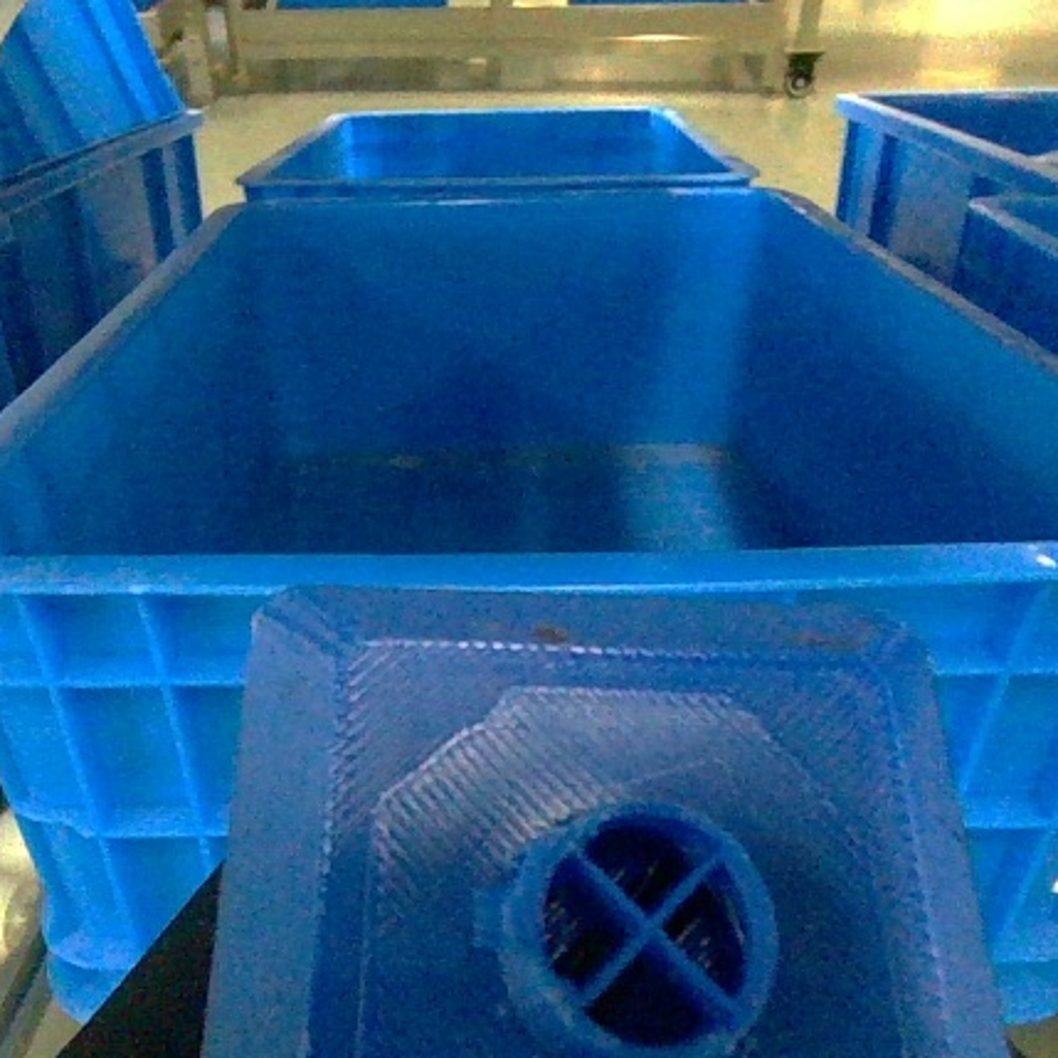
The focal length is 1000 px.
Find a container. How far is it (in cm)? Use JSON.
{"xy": [445, 151], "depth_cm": 92.8}
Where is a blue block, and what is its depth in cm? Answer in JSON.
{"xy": [600, 889], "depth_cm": 6.0}
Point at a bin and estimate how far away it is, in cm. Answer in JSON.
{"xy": [923, 151], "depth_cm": 73.0}
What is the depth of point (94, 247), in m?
0.732
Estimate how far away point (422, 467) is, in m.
0.618
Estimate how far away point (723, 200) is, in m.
0.556
